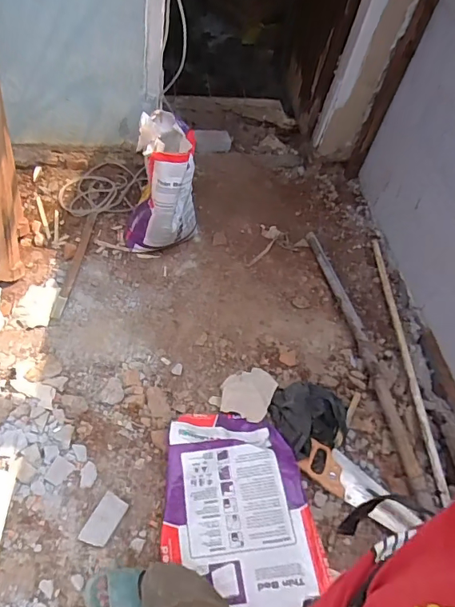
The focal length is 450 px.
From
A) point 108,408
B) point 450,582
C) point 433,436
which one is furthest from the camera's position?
point 433,436

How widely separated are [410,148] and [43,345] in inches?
61.97

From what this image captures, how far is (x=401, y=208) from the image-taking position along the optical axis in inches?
73.25

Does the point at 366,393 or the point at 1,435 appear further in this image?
the point at 366,393

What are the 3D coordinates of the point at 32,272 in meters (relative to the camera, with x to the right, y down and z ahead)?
(-0.797, -0.129, 1.702)

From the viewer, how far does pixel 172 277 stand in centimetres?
182.9

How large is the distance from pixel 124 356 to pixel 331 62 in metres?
1.57

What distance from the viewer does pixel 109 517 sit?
1.25m

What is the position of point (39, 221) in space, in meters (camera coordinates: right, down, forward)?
(-0.851, -0.368, 1.880)

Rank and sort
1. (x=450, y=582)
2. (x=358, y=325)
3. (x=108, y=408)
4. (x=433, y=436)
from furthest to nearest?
1. (x=358, y=325)
2. (x=433, y=436)
3. (x=108, y=408)
4. (x=450, y=582)

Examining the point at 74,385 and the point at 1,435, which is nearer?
the point at 1,435

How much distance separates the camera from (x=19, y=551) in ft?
3.79

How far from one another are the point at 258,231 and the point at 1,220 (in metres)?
1.10

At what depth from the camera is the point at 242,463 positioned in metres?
1.34

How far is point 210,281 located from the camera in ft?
5.98

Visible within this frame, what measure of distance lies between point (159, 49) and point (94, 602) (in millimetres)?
1865

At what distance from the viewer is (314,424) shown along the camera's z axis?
1.49 m

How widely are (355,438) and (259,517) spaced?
16.81 inches

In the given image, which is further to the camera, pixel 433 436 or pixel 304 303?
pixel 304 303

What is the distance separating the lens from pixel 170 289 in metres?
1.78

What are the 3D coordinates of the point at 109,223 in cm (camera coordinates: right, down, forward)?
(-53.8, -36.1, 192.2)

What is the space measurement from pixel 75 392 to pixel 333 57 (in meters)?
1.77

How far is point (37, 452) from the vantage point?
4.239 ft
